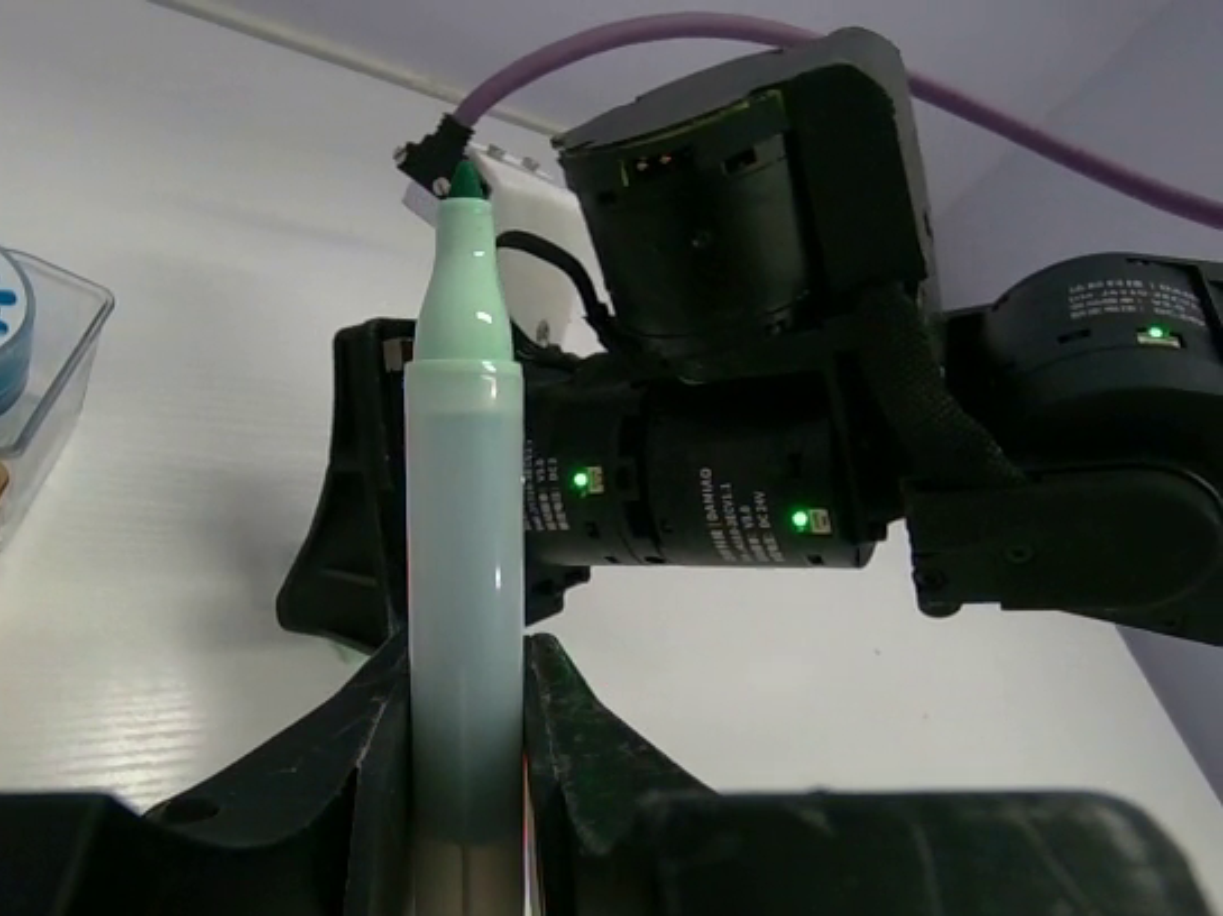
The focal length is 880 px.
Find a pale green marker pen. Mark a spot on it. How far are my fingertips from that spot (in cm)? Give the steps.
Where the fingertips would meet: at (476, 647), depth ≈ 14.9 cm
Pale green marker pen: at (463, 376), depth ≈ 9.9 cm
Forward = object depth − fingertip depth = 9.9 − 14.9 = -5.0 cm
Right of the fingertips ≈ 0.0 cm
Down from the fingertips ≈ -3.6 cm
Total distance = √(forward² + right² + down²) = √((-5.0)² + 0.0² + (-3.6)²) = 6.2 cm
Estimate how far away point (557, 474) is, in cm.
23.9
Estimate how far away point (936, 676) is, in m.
0.525
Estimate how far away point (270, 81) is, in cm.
50.7
